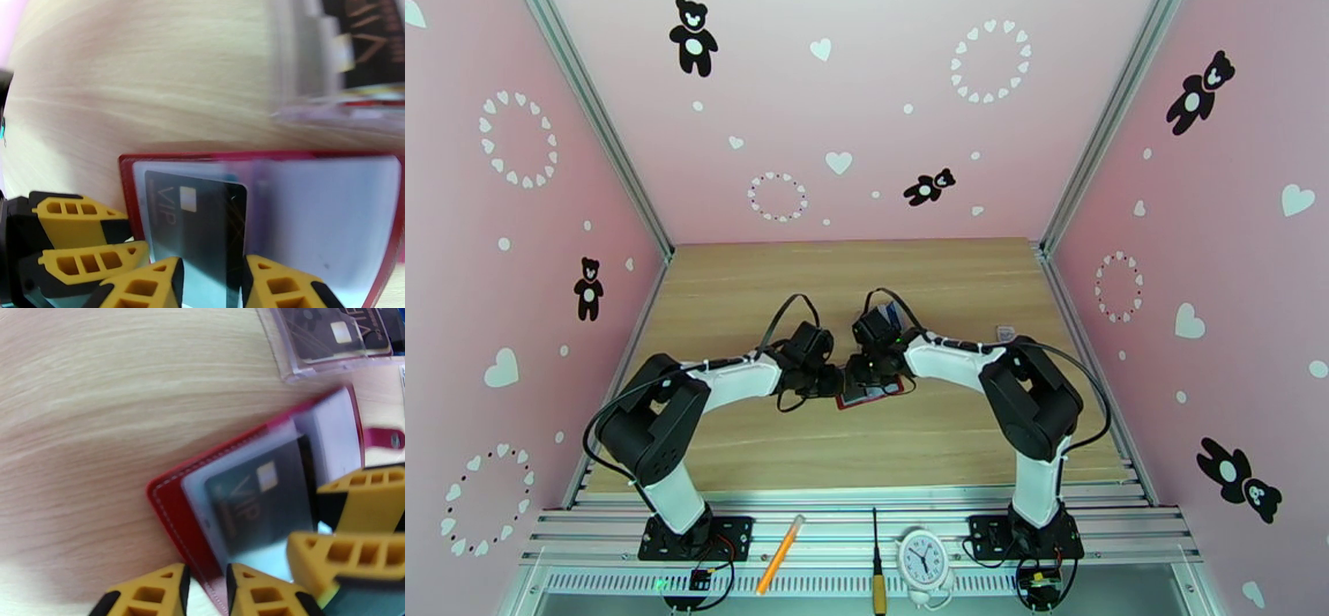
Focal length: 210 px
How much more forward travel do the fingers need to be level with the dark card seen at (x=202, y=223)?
about 0.013 m
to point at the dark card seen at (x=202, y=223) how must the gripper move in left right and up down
left 0.005 m, then up 0.015 m
